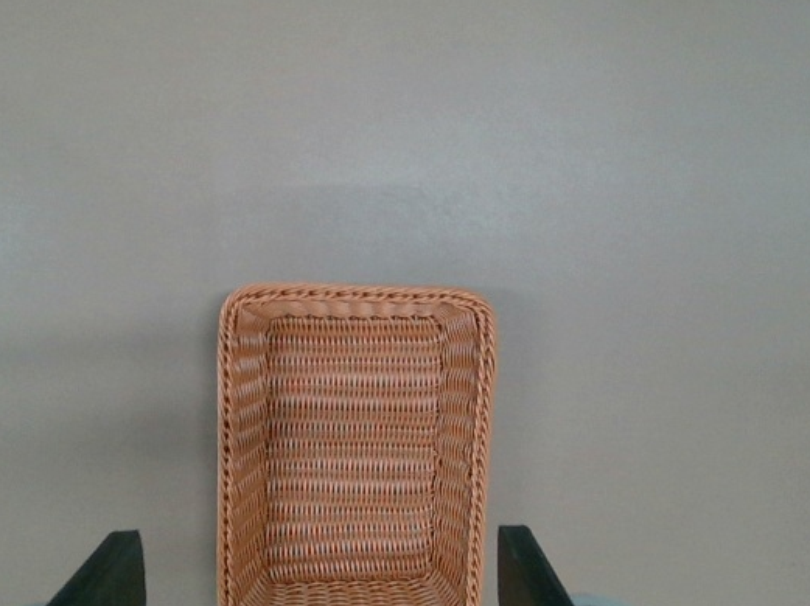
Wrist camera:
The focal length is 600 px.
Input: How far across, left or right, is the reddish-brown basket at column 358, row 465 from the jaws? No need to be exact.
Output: right by 12 millimeters
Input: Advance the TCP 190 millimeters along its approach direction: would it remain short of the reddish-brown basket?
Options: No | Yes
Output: Yes
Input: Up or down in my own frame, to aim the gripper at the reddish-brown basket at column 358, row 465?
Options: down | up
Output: down
